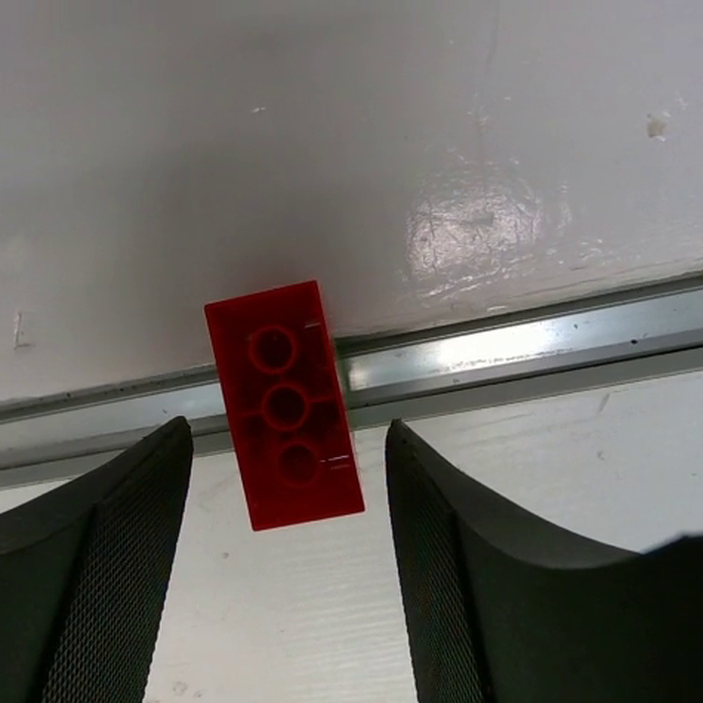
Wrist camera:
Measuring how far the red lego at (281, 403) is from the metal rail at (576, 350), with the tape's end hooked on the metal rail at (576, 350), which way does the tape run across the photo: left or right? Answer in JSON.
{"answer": "left"}
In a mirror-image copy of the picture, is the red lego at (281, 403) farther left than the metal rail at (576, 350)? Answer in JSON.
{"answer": "no"}
